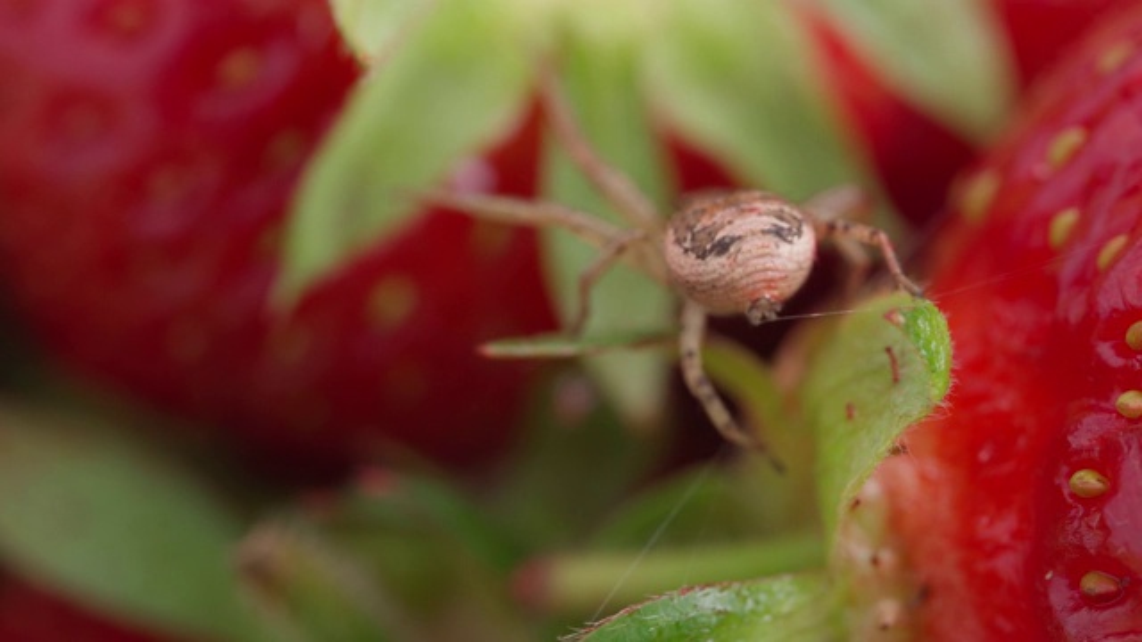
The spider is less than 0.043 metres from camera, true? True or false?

False

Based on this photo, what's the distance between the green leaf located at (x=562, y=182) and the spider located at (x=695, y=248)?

0.014 metres

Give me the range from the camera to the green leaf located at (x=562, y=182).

0.072 metres

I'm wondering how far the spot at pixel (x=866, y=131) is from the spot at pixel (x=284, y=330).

0.020 metres

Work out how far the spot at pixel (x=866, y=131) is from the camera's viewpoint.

0.078 metres

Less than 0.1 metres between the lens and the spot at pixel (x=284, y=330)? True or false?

True

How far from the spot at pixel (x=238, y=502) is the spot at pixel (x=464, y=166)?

0.016 metres

